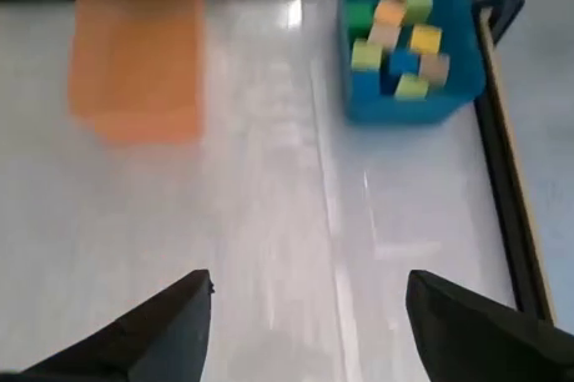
<question>Which side of centre would the blue block at x=404, y=61 appear on in a copy of this photo wrongly mirrored left-to-right twice, left or right?
Options: right | left</question>
<answer>right</answer>
<question>Relative to the gripper in the camera image, which side does the yellow-green block at x=368, y=51 occupy, left or right?
Options: left | right</question>
<answer>right</answer>
<question>Is the yellow cube block at x=426, y=35 neither right of the centre nor in the exact middle of the photo?
Options: no | yes</question>
<answer>no</answer>
<question>Nudging the blue block at x=404, y=61 sideways with fingers on its right side in the camera's view: away from the gripper or toward the gripper?
Options: away from the gripper | toward the gripper</question>
<answer>toward the gripper</answer>
